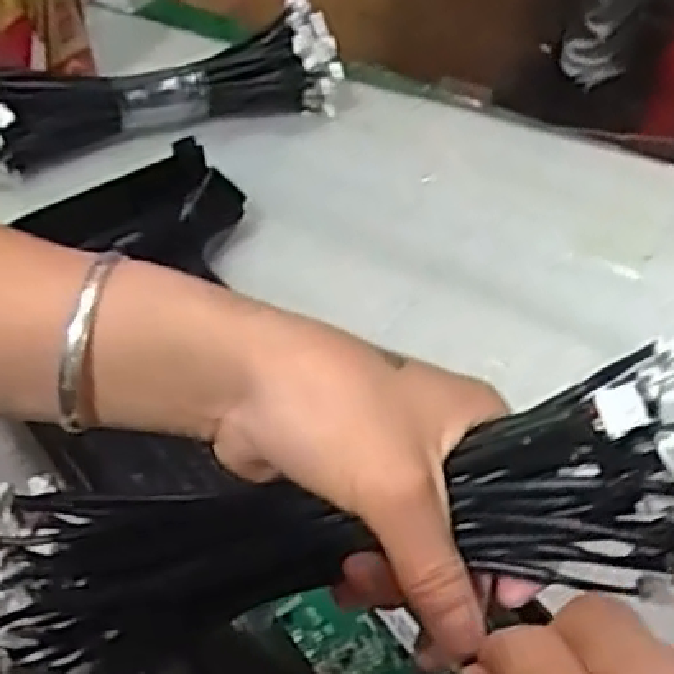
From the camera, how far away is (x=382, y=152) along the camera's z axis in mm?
687

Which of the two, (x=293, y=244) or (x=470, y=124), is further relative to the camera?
(x=470, y=124)

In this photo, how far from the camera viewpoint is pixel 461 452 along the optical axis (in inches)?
11.03

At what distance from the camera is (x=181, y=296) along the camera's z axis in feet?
0.910

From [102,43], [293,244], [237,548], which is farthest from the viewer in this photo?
[102,43]

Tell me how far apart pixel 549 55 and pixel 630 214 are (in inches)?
55.20

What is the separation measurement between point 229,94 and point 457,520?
0.464 meters

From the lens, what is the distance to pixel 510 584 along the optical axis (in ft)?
0.943

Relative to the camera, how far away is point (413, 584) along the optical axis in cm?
27.0

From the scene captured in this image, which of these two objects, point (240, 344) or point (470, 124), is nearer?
point (240, 344)

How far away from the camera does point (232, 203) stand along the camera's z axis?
23.88 inches

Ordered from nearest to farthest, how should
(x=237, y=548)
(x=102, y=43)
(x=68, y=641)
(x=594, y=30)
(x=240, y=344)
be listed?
(x=240, y=344) < (x=237, y=548) < (x=68, y=641) < (x=102, y=43) < (x=594, y=30)

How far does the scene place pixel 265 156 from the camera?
0.668m

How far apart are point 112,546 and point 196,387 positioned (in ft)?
0.278

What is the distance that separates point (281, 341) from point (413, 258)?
0.323m

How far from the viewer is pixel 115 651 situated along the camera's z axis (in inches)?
14.27

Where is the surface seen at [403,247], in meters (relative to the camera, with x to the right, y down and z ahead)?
(0.041, -0.055, 0.590)

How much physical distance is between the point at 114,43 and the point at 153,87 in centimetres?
17.1

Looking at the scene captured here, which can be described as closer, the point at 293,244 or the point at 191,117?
the point at 293,244

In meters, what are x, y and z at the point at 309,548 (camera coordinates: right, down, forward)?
(-0.008, 0.066, 0.294)

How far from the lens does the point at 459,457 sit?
0.913ft

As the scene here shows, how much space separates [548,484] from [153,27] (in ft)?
2.051

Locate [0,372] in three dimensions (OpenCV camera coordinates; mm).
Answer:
(-102, 11, 289)
